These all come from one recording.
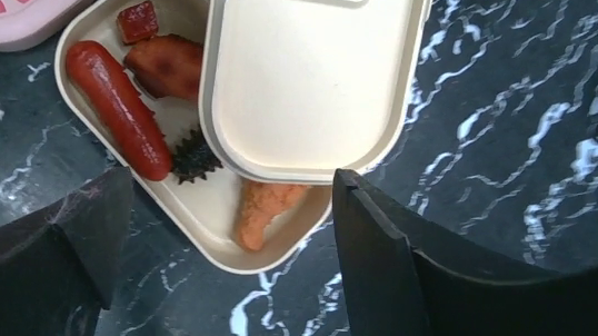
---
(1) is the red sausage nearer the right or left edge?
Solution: left
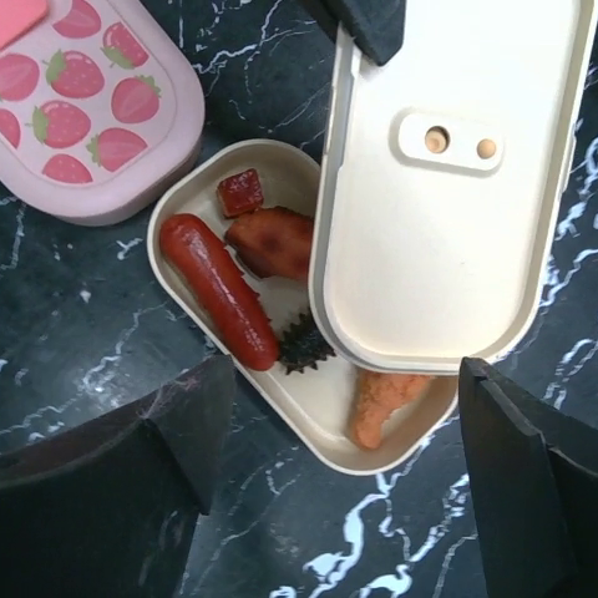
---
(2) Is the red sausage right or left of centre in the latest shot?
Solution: left
